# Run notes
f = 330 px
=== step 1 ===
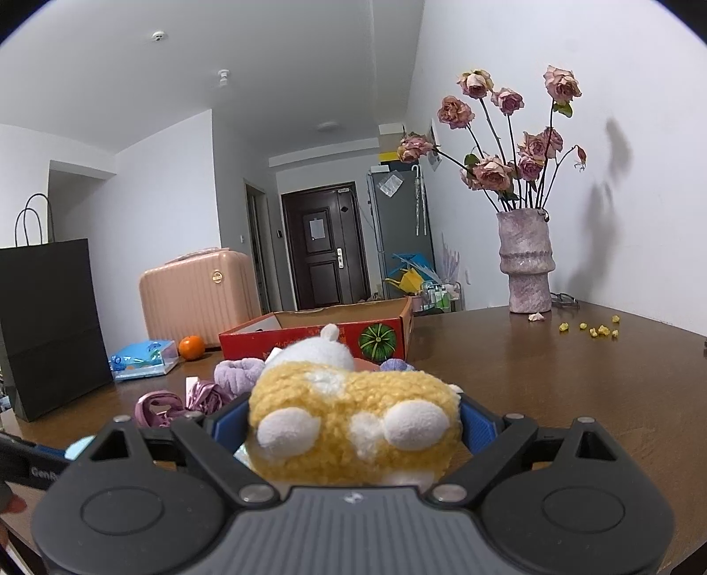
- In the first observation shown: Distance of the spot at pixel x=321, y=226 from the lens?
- Around 495.5 cm
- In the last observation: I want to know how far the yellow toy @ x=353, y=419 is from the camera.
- Around 11.0 cm
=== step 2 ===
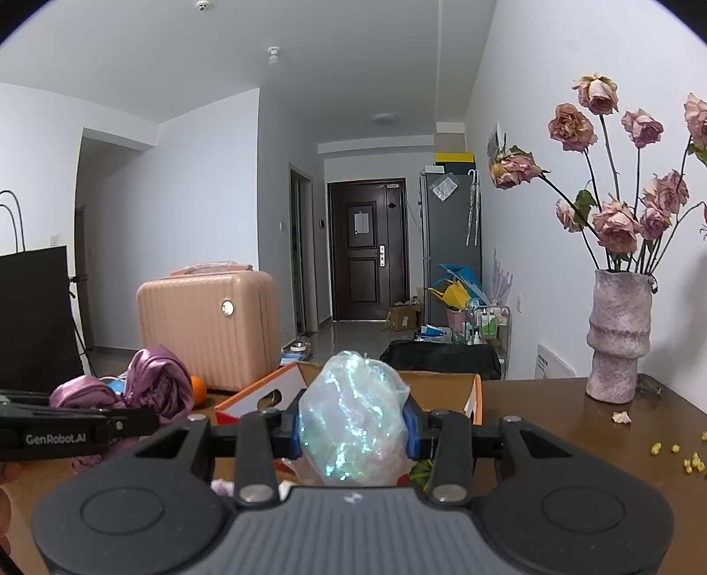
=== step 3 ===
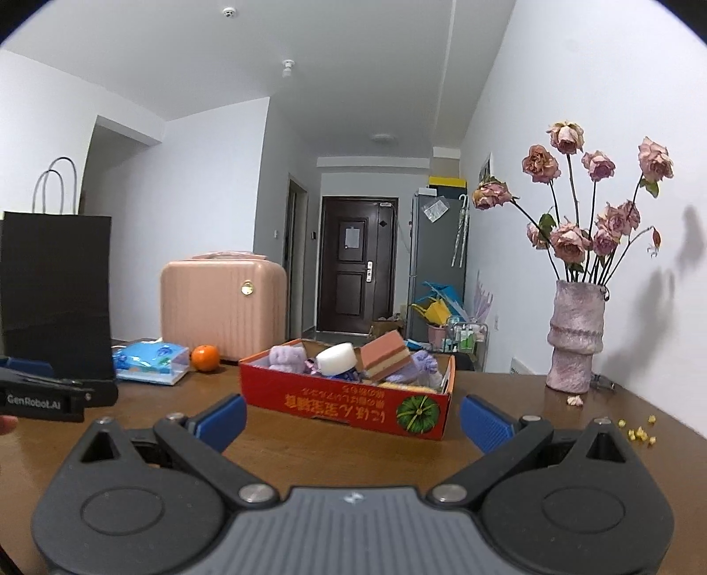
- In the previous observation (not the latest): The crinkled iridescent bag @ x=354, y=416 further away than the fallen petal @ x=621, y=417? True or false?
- False
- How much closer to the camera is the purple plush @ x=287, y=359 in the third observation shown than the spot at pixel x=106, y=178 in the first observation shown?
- 225.3 cm
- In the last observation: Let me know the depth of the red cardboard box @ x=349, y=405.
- Around 45.4 cm
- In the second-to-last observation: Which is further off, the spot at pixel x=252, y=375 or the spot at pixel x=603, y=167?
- The spot at pixel x=603, y=167
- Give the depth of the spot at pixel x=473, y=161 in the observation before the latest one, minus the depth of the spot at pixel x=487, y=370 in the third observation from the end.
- 238.8 cm
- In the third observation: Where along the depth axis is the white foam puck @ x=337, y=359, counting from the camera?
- Around 50.6 cm
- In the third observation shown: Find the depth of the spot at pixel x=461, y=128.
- Around 291.9 cm
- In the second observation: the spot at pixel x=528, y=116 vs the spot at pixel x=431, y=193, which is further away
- The spot at pixel x=431, y=193
